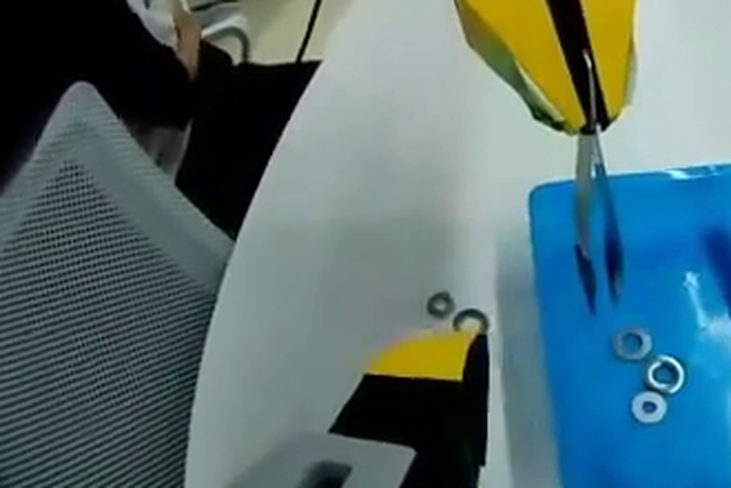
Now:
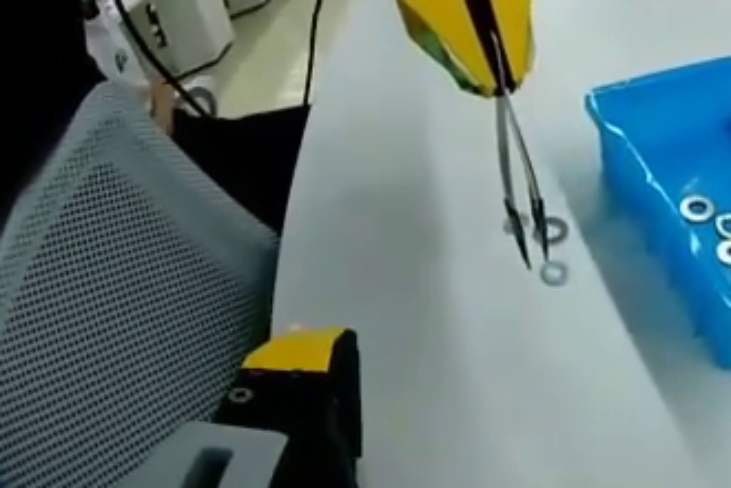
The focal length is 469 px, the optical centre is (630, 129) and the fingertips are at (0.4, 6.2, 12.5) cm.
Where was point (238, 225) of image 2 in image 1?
[190, 234]
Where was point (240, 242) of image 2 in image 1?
[190, 255]
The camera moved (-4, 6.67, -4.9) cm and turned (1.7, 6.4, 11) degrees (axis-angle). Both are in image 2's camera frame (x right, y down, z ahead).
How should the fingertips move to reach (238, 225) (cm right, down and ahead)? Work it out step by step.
Match in image 1: (190, 234)
Lens distortion: too large to triangulate
Depth ~ 21.0 cm
Right of the camera ~ -24.3 cm
Down from the camera ~ 5.9 cm
Offset = (right, down, depth) - fingertips = (-24.3, 5.9, 21.0) - (0.4, 6.2, 12.5) = (-24.7, -0.3, 8.5) cm
Between the fingers? no
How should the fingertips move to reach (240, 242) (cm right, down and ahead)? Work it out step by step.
Match in image 1: (190, 255)
Lens distortion: too large to triangulate
Depth ~ 20.8 cm
Right of the camera ~ -24.1 cm
Down from the camera ~ 7.0 cm
Offset = (right, down, depth) - fingertips = (-24.1, 7.0, 20.8) - (0.4, 6.2, 12.5) = (-24.5, 0.8, 8.3) cm
Between the fingers? no
